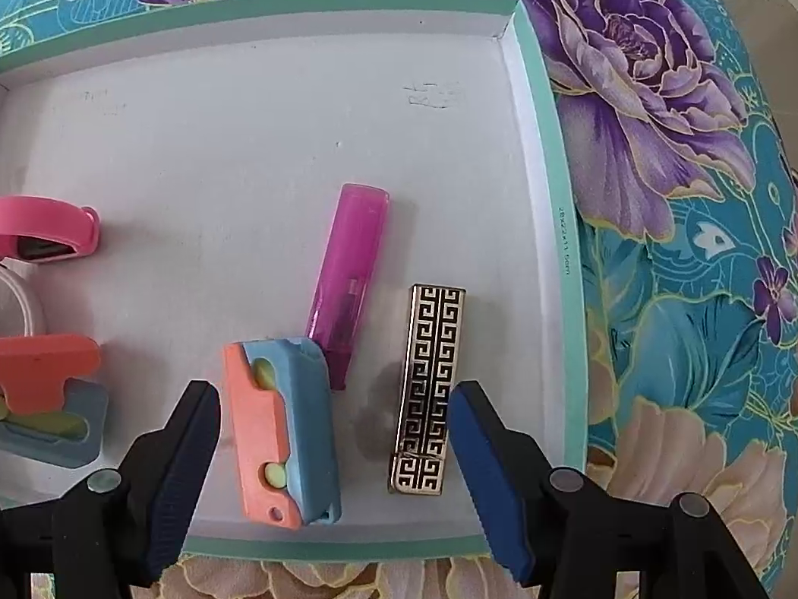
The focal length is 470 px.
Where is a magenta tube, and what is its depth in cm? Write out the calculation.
Location: (348, 272)
Endpoints: (317, 279), (366, 291)
Size in pixels = √((366 - 317)² + (291 - 279)²) = 50 px
Real size ≈ 1.9 cm
Depth = focal length × real size / size in pixels = 470 × 1.9 / 50 = 17.9 cm
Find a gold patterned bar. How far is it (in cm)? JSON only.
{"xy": [427, 387], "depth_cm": 16.3}
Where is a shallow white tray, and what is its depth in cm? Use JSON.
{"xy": [256, 144], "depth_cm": 19.8}
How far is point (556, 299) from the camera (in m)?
0.175
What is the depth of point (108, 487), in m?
0.072
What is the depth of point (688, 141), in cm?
18.6
